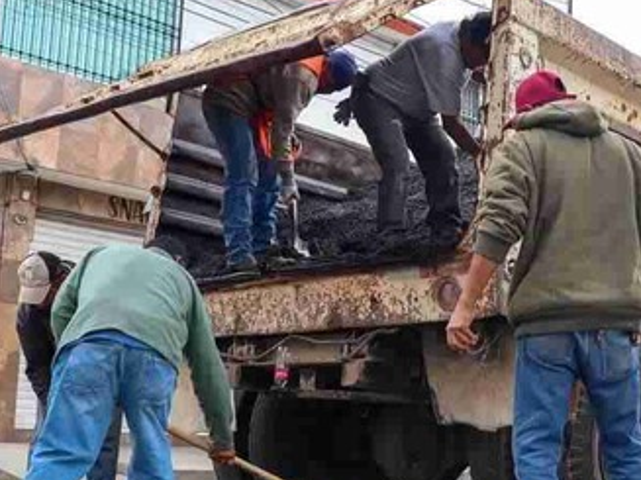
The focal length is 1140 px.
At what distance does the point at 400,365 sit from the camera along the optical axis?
530cm

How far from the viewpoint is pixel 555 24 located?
5.17 m

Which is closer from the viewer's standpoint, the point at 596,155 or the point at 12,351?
the point at 596,155

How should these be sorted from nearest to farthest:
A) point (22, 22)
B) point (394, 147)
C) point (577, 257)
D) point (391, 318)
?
point (577, 257) < point (391, 318) < point (394, 147) < point (22, 22)

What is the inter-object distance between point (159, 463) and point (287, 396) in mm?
1962

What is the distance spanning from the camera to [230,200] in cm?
619

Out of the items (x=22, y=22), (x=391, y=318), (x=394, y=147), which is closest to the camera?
(x=391, y=318)

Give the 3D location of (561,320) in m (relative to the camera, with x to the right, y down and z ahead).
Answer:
(0.81, 0.27, 3.79)

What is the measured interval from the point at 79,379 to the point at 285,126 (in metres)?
2.51

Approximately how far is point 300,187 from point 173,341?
2.98m

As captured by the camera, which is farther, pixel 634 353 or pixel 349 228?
pixel 349 228

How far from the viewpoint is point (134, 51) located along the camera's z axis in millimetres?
14085

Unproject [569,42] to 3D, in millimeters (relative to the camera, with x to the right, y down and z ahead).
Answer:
(1145, -912, 5220)

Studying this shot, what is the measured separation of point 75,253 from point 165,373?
10.0m

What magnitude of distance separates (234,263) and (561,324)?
2.55 metres

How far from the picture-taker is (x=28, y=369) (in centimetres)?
612

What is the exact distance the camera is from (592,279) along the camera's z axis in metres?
3.80

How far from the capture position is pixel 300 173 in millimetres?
7312

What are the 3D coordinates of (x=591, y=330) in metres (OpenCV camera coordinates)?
(0.91, 0.30, 3.80)

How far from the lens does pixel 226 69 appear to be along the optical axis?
203 inches

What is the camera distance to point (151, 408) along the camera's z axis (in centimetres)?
433

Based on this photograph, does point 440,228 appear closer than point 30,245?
Yes

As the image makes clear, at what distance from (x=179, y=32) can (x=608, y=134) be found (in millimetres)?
10916
